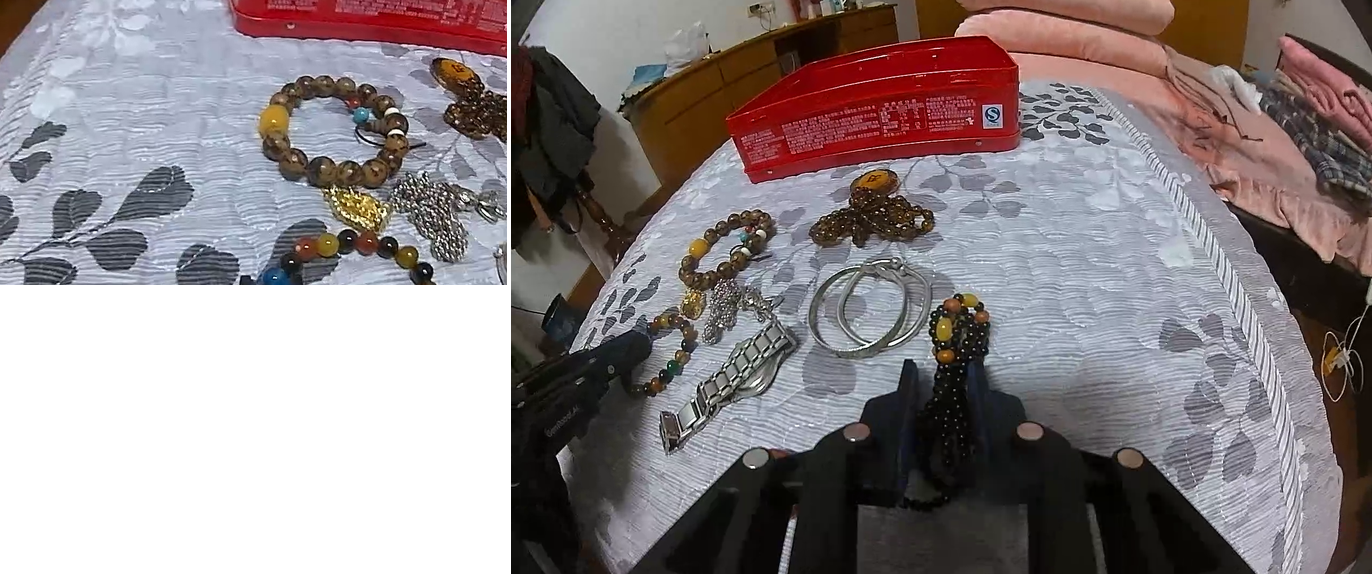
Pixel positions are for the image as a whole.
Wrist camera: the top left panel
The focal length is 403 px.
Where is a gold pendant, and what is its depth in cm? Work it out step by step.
Location: (359, 208)
Edges: (326, 204), (389, 218)
Size in the image = sqrt((389 - 326)^2 + (218 - 204)^2) = 65 px
Real size: about 2.5 cm
Depth = focal length * real size / size in the image = 403 * 2.5 / 65 = 15.5 cm
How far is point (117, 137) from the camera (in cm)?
16.8
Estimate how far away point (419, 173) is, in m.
0.175
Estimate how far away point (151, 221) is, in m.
0.141
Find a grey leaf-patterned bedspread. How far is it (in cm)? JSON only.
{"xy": [87, 106], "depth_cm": 18.0}
